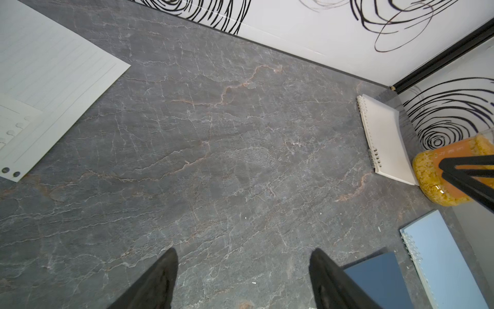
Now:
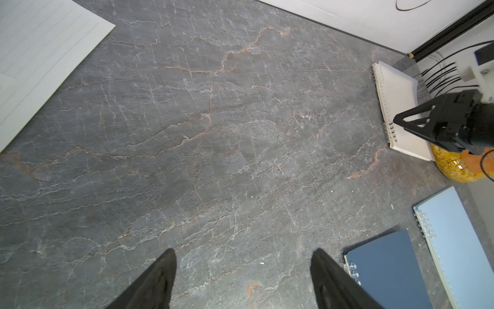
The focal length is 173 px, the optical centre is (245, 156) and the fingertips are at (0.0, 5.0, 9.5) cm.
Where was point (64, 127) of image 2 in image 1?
[80, 152]
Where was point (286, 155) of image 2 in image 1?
[278, 178]
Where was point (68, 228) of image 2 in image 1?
[77, 245]
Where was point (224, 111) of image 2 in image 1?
[222, 138]
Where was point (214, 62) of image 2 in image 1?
[215, 95]
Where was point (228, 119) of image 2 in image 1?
[225, 145]
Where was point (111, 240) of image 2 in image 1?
[114, 258]
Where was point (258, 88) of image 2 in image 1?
[253, 118]
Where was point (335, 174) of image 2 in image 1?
[324, 197]
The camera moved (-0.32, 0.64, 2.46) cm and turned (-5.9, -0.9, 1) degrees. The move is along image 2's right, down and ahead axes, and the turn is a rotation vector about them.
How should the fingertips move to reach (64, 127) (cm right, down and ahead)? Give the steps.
In image 1: (80, 152)
Lens distortion: small
Corrected for the turn = (80, 152) rotated by (5.9, 0.9, -1) degrees = (84, 137)
Shift in x = 84 − 64 = 20 px
Pixels from centre = 84 − 245 = -161 px
Depth = (focal length × move right − pixels from centre × move ahead) / shift = (173 × (-0.32) − (-161) × 2.46) / 20 = (-55.36 − (-396.06)) / 20 = 340.7 / 20 = 17.0 cm
Right of the camera ≈ -17.9 cm
Down from the camera ≈ -2.7 cm
From the fingertips = (right, down, depth) − fingertips = (-17.9, -2.7, 17.0) − (0.0, 5.0, 9.5) = (-17.9, -7.7, 7.5) cm
Between the fingers? no
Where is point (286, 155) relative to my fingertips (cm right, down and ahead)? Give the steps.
In image 1: (278, 178)
Lens distortion: small
Corrected for the turn = (278, 178) rotated by (5.9, 0.9, -1) degrees = (281, 160)
Shift in x = 281 − 286 = -5 px, too small to triangulate
Depth by eye ≈ 25.6 cm
Right of the camera = (x − centre x) × depth / focal length = (286 − 245) × 25.6 / 173 = 6.1 cm
Down from the camera = (y − centre y) × depth / focal length = (155 − 156) × 25.6 / 173 = -0.1 cm
From the fingertips = (right, down, depth) − fingertips = (6.1, -0.1, 25.6) − (0.0, 5.0, 9.5) = (6.1, -5.1, 16.1) cm
Between the fingers? no
